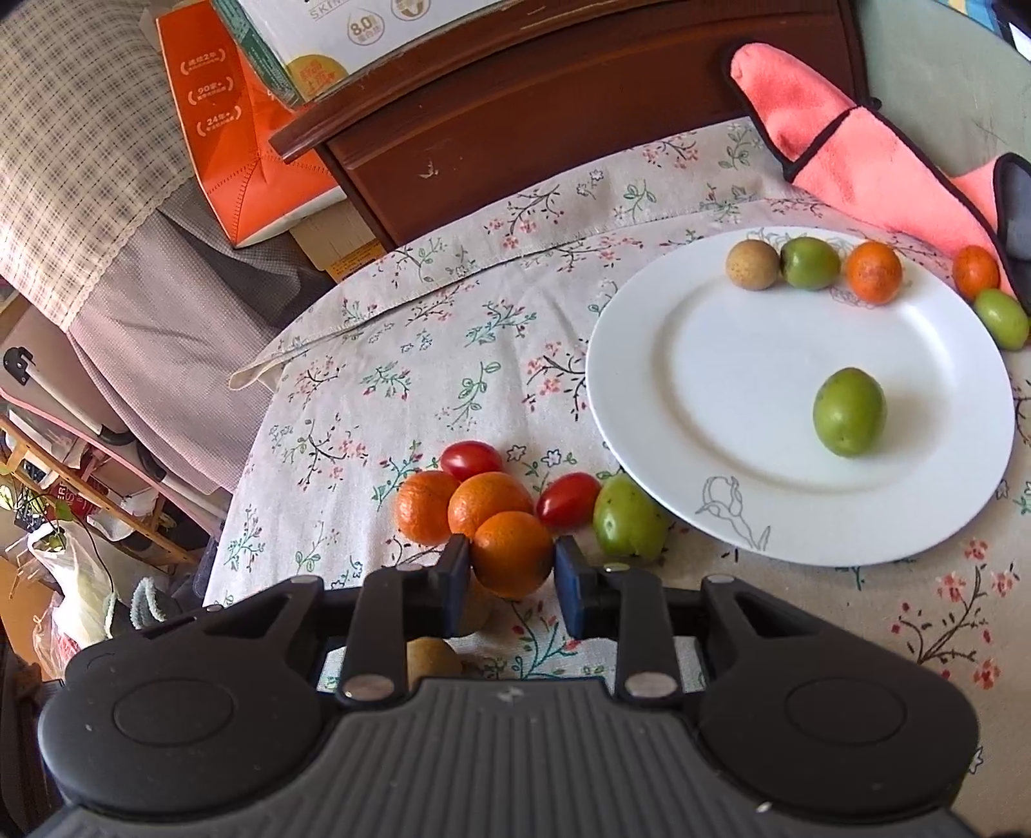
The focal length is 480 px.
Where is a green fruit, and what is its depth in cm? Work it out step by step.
Position in the image: (627, 519)
Edges: (603, 549), (651, 499)
Span in pixels = √((651 − 603)² + (549 − 499)²) = 69 px
True span ≈ 2.4 cm
Depth = focal length × true span / span in pixels = 480 × 2.4 / 69 = 16.7 cm
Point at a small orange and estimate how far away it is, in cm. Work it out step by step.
Position in the image: (511, 551)
Edges: (483, 585), (540, 522)
Span in pixels = √((540 − 483)² + (585 − 522)²) = 85 px
True span ≈ 2.5 cm
Depth = focal length × true span / span in pixels = 480 × 2.5 / 85 = 14.1 cm
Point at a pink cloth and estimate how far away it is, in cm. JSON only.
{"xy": [857, 155], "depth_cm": 21.9}
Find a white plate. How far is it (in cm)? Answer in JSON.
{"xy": [644, 361], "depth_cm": 21.0}
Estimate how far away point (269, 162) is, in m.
0.396
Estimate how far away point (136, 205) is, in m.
0.374
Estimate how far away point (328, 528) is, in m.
0.254
